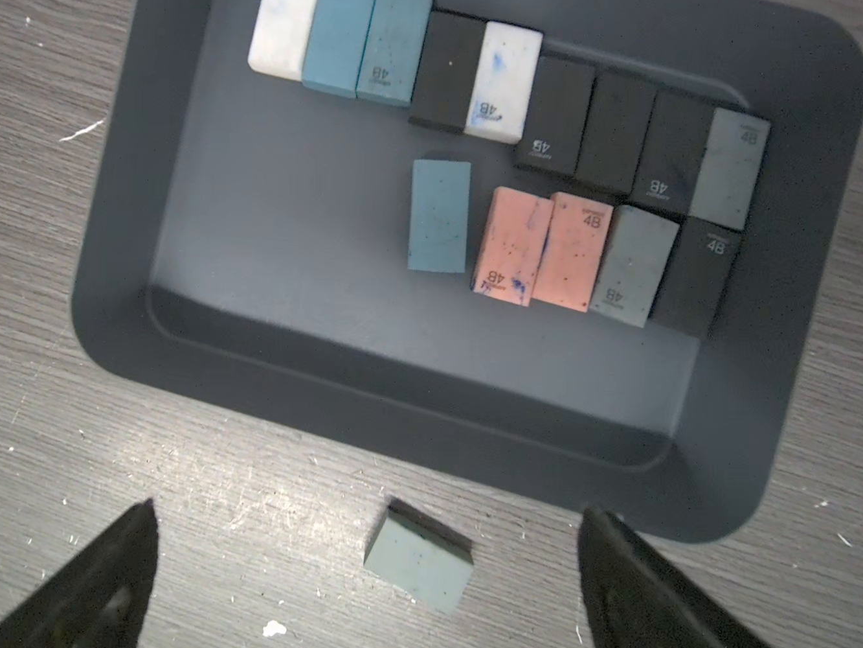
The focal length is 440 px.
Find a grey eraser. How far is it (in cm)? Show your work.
Location: (416, 565)
Opposite edges: (374, 539), (465, 587)
Span in the image = sqrt((465 - 374)^2 + (587 - 539)^2) = 103 px
Actual span: about 4.5 cm
Depth = focal length * actual span / span in the image = 440 * 4.5 / 103 = 19.2 cm
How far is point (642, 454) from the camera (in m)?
0.196
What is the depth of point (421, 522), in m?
0.205
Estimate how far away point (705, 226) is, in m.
0.184
